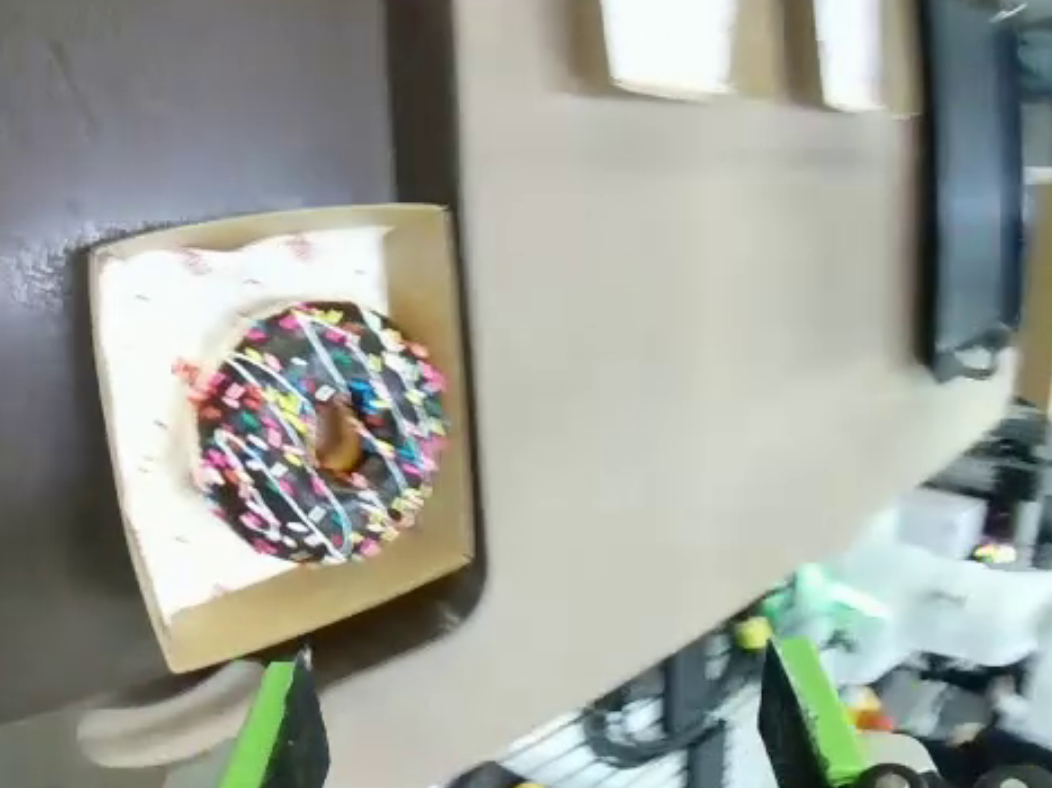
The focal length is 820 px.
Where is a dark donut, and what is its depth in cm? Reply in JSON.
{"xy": [323, 372], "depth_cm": 26.5}
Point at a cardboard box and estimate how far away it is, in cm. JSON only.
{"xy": [309, 597], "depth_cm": 29.5}
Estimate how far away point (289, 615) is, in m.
0.285
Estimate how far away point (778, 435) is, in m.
0.530
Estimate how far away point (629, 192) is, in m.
0.400
